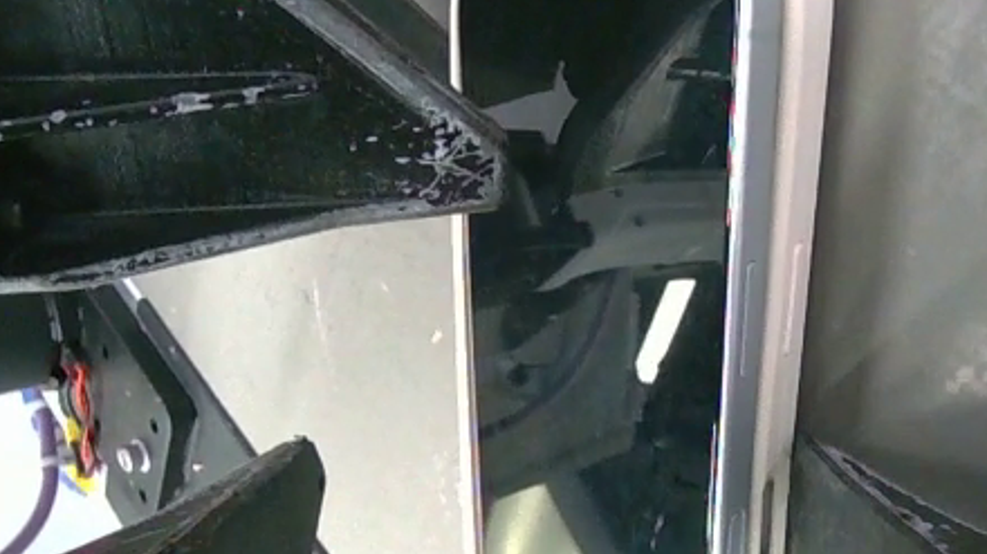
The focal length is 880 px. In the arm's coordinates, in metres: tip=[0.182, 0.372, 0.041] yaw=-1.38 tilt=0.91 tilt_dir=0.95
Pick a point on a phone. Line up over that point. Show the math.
Phone: at (647, 48)
Going straight down, the gripper lands at: (591, 445)
Gap right in the image ≈ 0.012 m
Gap up in the image ≈ 0.066 m
Image right, in the arm's axes = (cos(yaw), sin(yaw)) = (cos(-1.38), sin(-1.38)) = (0.190, -0.982)
Image up, in the arm's axes = (-sin(yaw), cos(yaw)) = (0.982, 0.190)
Move = gap right × image right + gap up × image up = 0.012 × (0.190, -0.982) + 0.066 × (0.982, 0.190) = (0.067, 0.001) m
New position = tip + move = (0.182, 0.372) + (0.067, 0.001) = (0.249, 0.373) m
Distance to move = √(0.067² + 0.001²) = 0.067 m
Lined up before the move (within 0.02 m)? 0.067 ≥ 0.02, so no
